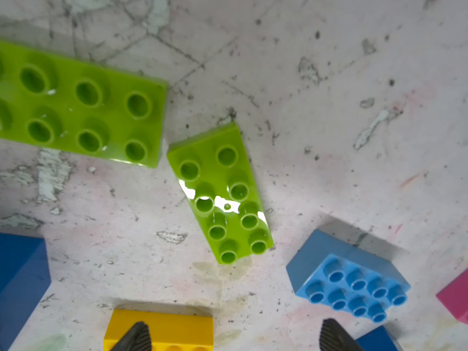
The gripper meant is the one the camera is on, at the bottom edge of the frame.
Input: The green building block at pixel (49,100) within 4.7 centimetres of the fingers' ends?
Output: no
